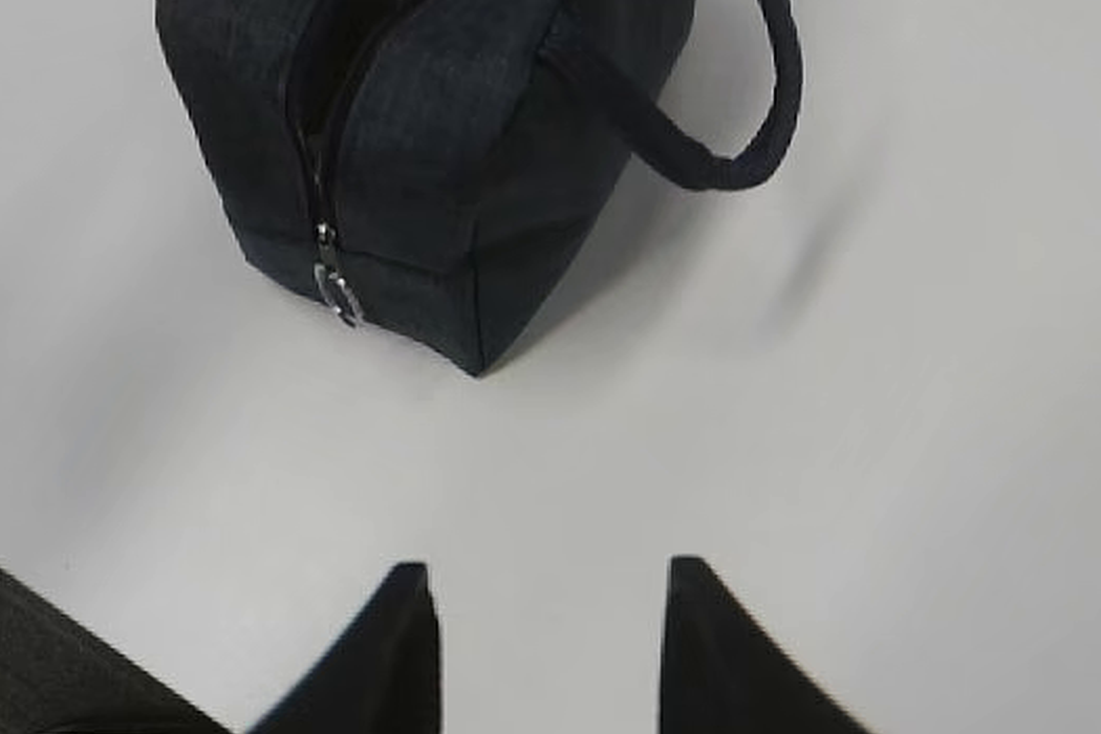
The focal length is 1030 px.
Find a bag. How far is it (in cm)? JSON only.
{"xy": [433, 118], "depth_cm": 31.1}
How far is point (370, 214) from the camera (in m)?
0.351
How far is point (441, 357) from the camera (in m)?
0.469
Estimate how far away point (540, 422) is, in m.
0.458
